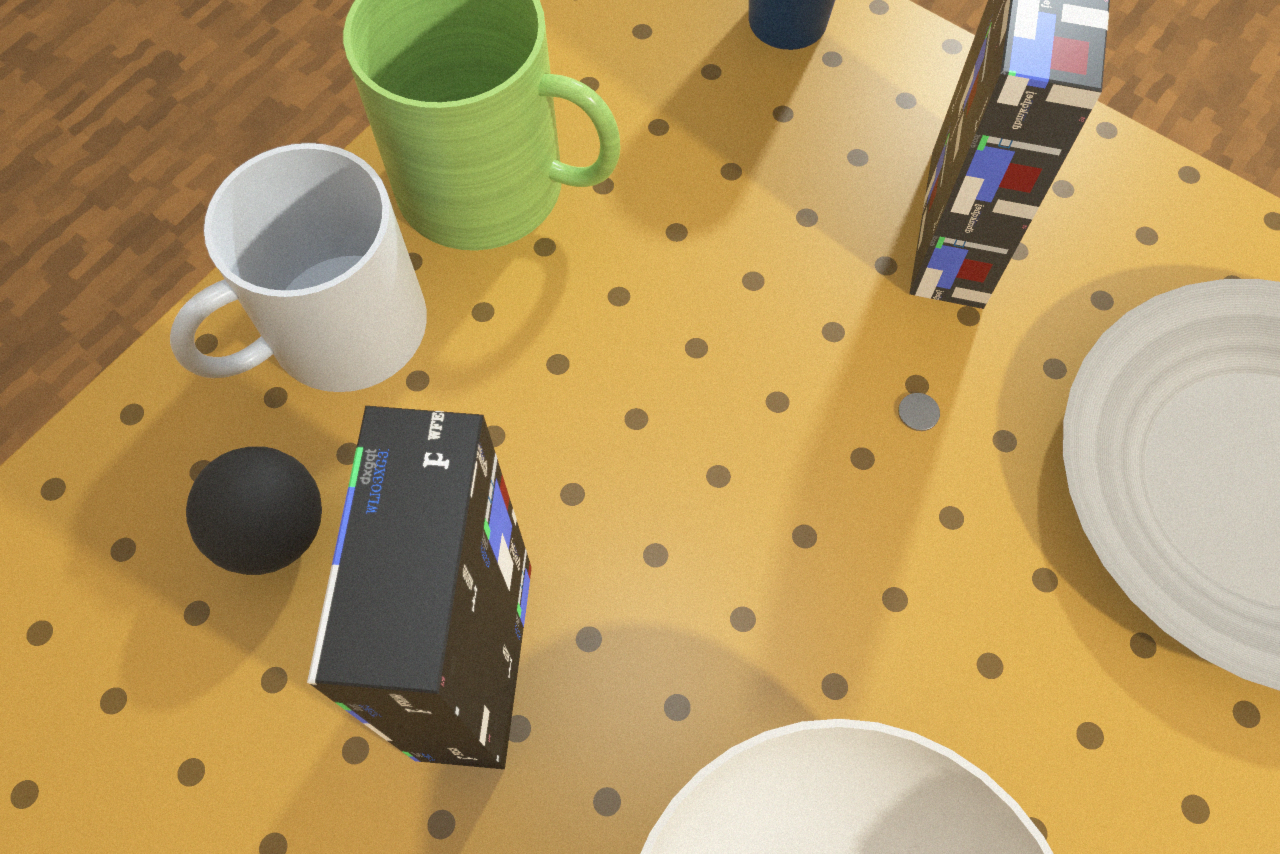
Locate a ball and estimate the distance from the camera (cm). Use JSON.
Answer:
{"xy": [254, 510], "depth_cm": 46.5}

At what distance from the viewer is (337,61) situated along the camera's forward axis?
61.50 inches

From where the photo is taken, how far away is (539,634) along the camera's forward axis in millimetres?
497

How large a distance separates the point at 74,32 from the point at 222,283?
53.72 inches

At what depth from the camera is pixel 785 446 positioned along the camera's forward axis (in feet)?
1.753

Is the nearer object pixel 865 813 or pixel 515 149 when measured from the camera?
pixel 865 813

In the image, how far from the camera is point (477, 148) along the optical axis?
1.669ft

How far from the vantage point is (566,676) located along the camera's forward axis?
0.490 m

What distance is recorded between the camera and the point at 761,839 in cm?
45.2

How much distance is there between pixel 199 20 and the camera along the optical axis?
5.232ft

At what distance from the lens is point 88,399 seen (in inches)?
21.52

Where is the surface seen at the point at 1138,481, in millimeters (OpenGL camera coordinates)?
(233, -25, -520)

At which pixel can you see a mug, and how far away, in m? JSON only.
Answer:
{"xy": [482, 141], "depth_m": 0.505}

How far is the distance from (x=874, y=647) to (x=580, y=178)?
0.883 feet

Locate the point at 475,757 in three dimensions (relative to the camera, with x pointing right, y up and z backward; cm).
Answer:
(-6.6, -13.2, -44.5)

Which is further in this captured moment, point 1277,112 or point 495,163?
point 1277,112

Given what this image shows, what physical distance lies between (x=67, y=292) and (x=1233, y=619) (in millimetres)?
1372

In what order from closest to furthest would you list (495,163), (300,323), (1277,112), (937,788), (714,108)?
1. (937,788)
2. (300,323)
3. (495,163)
4. (714,108)
5. (1277,112)

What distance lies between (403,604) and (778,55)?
0.429m
